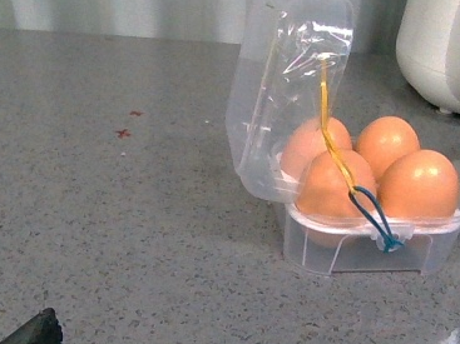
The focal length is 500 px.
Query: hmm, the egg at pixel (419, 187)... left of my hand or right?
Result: right
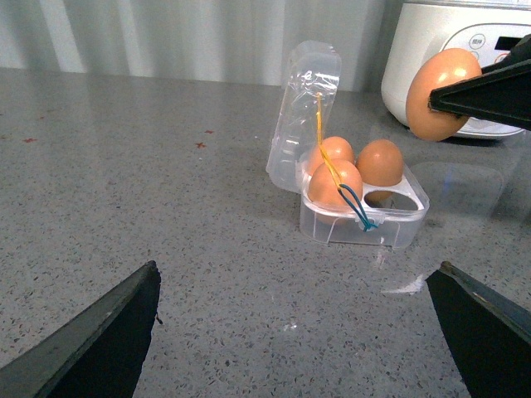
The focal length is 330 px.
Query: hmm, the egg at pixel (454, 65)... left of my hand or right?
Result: right
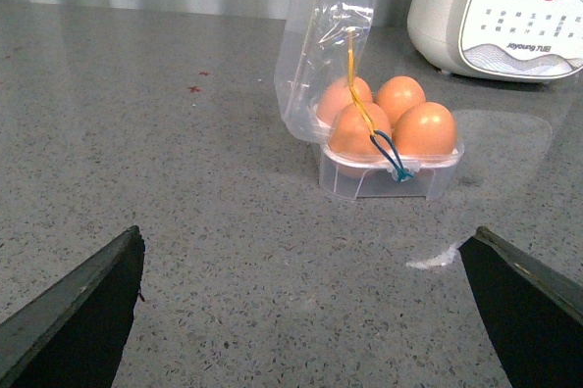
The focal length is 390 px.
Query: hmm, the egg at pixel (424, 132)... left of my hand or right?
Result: right
